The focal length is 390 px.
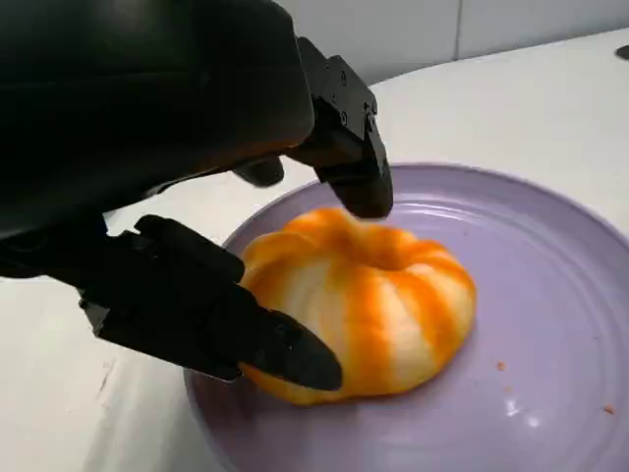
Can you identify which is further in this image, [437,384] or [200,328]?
[437,384]

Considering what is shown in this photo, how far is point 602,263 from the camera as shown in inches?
6.94

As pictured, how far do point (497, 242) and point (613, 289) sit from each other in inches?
2.11

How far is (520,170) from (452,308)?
0.503 feet

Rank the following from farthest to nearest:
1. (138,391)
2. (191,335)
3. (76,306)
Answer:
(76,306) > (138,391) > (191,335)

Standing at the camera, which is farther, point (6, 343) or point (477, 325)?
point (6, 343)

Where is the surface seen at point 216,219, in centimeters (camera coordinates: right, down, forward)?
(-7.3, -1.3, 27.5)

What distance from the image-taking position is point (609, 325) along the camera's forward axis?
0.158 m

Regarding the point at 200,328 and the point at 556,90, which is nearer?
the point at 200,328

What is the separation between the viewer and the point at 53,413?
0.183 meters

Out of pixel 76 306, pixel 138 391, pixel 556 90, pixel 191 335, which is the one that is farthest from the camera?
pixel 556 90

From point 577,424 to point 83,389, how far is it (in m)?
0.215

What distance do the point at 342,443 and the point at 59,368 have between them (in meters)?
0.158

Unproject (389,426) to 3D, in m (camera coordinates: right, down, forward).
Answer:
(0.026, 0.072, 0.146)

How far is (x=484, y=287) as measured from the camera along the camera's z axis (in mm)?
185

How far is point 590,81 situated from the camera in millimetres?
323

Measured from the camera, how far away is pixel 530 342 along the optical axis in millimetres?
161

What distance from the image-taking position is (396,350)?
135 mm

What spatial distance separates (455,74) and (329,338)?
342mm

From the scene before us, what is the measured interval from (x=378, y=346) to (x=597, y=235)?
0.419ft

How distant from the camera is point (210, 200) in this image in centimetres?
29.5

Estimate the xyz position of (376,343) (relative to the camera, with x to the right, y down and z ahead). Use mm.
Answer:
(20, 37, 135)

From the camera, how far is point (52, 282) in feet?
0.844
